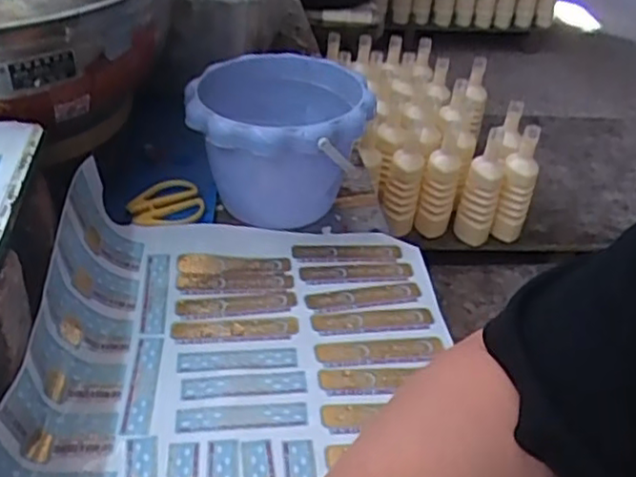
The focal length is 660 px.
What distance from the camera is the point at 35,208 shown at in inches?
16.28

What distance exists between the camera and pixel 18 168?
0.398 m

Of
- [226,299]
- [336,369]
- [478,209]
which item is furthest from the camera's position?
[478,209]

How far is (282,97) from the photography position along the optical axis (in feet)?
2.039

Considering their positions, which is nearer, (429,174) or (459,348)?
(459,348)

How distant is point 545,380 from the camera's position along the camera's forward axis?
0.300 m

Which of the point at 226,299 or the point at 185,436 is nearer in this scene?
the point at 185,436

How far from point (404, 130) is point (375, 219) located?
1.108m

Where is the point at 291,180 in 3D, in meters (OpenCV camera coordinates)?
(-0.022, -0.046, 0.532)

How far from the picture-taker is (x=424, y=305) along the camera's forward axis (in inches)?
20.42

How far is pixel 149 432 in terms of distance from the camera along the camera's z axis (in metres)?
0.410

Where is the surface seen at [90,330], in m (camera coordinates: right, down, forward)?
(-0.162, 0.066, 0.464)

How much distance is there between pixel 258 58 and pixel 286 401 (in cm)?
31.3

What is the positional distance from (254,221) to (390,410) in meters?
0.322

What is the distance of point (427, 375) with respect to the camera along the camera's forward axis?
0.320 meters

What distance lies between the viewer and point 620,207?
1728mm

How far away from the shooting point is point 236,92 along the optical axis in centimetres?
61.9

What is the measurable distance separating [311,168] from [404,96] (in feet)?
4.451

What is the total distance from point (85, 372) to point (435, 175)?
1194 millimetres

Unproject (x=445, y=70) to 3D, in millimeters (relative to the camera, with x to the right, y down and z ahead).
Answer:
(417, -550, 2194)

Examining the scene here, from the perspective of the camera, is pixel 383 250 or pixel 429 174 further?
pixel 429 174

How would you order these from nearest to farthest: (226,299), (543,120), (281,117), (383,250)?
1. (226,299)
2. (383,250)
3. (281,117)
4. (543,120)

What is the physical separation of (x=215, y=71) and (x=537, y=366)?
0.415 m
